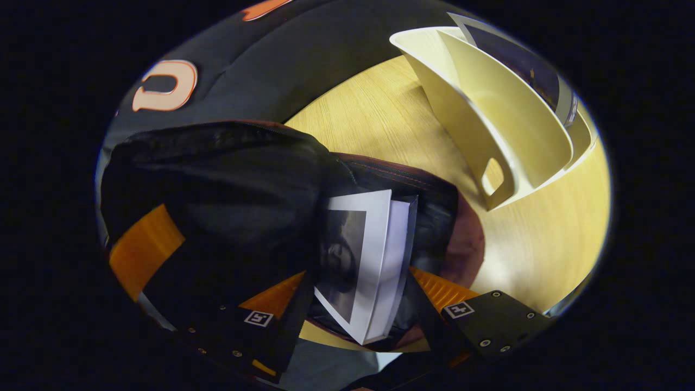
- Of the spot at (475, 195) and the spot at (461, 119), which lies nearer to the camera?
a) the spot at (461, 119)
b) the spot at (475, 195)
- a)
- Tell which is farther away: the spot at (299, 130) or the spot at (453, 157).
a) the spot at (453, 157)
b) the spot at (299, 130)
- b)
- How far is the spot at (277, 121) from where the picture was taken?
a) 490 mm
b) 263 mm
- a)
